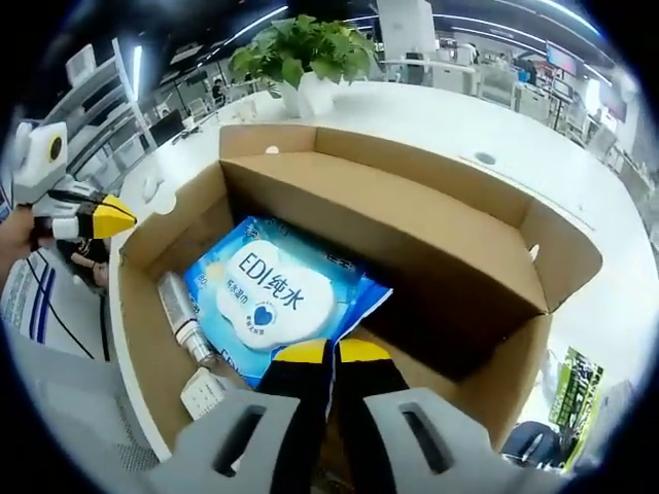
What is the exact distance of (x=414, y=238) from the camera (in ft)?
0.313

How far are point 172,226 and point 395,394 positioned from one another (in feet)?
0.786

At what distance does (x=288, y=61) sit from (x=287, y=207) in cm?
40.2

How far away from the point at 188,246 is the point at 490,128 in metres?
0.638

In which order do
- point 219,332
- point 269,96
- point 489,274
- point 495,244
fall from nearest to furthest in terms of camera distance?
point 489,274, point 495,244, point 219,332, point 269,96

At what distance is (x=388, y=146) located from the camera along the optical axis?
0.234 metres

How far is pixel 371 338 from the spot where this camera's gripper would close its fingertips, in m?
0.031

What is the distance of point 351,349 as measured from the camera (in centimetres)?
9.3

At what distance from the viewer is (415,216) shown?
4.53 inches

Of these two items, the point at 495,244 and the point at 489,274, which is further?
the point at 495,244

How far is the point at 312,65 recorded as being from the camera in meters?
0.355

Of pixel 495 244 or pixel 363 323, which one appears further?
pixel 363 323

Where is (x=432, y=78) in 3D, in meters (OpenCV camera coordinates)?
(1.341, -2.155, 1.985)

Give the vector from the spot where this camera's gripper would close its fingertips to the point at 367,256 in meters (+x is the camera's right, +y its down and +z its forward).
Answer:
(0.011, -0.047, 0.002)

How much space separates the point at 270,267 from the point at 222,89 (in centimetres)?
659.1

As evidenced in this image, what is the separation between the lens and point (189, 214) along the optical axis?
0.199 metres

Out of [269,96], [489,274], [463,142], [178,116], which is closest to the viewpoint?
[489,274]

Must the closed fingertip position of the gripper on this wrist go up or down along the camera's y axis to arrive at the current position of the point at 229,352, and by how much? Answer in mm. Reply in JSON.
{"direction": "down", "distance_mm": 24}

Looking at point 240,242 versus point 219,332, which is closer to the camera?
point 219,332

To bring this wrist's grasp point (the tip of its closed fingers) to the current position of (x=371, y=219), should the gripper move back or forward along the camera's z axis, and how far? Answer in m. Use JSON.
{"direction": "back", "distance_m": 0.019}

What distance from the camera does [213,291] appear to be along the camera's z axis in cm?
16.8

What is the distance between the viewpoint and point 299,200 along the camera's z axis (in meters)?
0.144

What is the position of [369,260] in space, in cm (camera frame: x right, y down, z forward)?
(2.4, 1.1, 13.1)

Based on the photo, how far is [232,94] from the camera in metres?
4.252

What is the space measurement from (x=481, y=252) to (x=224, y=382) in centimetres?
15.7

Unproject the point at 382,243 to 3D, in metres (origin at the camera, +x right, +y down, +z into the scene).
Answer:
(0.028, 0.000, 0.113)

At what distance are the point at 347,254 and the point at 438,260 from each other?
65 mm
